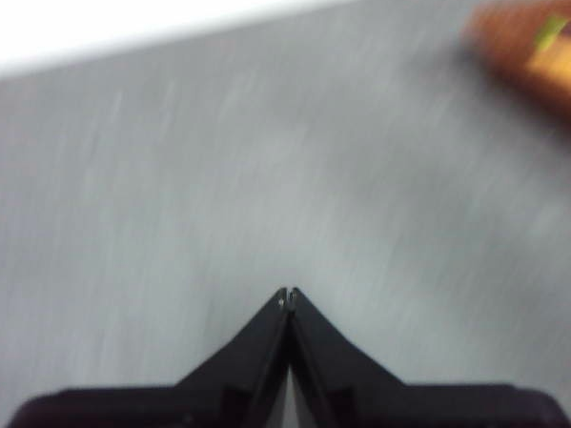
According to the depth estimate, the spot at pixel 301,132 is 45.2 cm from the camera.
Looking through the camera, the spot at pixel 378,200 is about 36.9 cm away.
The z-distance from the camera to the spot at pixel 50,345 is 30.2 cm.
